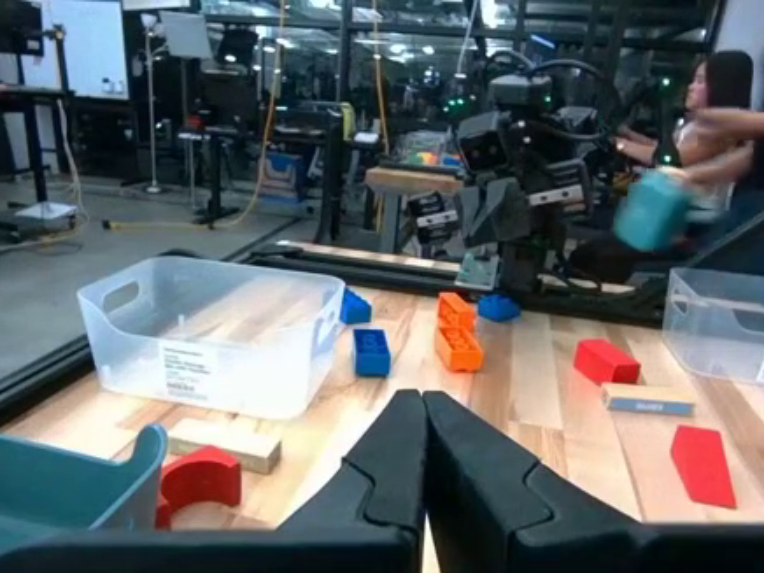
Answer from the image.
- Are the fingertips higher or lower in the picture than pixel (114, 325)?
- The fingertips are lower in the picture.
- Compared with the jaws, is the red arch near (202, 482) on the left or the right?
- My answer: left.
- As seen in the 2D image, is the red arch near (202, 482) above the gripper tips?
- No.
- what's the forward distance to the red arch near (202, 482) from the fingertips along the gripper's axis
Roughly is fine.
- Roughly 7 in.
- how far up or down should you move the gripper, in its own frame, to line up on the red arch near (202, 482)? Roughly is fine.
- It's 6 in down.
